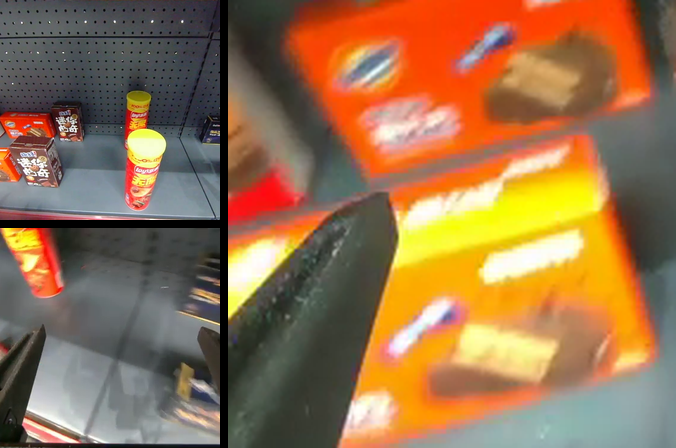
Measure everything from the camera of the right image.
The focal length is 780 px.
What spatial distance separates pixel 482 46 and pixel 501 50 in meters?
0.010

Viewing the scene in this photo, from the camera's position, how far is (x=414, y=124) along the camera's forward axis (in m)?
0.467

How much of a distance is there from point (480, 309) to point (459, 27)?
0.187m

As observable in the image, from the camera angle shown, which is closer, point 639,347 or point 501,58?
point 639,347

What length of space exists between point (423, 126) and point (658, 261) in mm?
171

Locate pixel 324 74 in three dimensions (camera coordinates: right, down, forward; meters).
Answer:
(-0.064, -0.078, 0.446)

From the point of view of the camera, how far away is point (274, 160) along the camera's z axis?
48.2 cm

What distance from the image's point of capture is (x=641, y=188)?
40.3 centimetres

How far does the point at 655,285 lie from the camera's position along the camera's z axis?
1.161ft

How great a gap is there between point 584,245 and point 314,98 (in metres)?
0.287

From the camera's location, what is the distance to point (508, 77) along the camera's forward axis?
0.444m

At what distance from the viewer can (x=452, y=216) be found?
27.8 cm

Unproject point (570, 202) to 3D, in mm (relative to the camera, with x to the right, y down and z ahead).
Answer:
(40, -7, 263)

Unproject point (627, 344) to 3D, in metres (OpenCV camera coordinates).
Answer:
(0.072, 0.050, 0.313)

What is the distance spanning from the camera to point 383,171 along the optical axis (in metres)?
0.493

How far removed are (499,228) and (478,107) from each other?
202mm

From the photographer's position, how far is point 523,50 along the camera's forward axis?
0.431 metres

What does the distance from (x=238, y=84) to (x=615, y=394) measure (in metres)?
0.273

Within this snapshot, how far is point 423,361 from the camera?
0.313 meters
